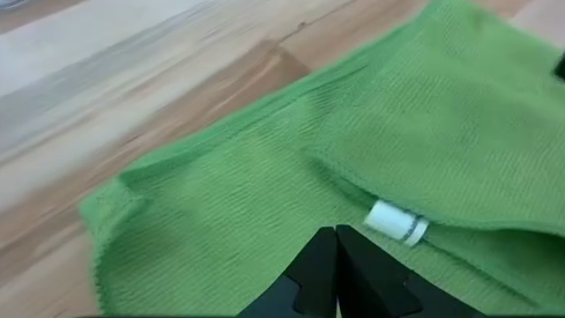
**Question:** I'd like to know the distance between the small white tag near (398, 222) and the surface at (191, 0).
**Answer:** approx. 7.0 inches

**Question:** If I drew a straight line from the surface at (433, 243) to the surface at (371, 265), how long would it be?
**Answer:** approx. 3.2 inches

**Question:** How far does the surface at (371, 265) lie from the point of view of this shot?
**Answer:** approx. 3.0 inches

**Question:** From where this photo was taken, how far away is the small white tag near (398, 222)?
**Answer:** approx. 5.7 inches

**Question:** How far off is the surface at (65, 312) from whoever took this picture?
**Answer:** approx. 5.1 inches

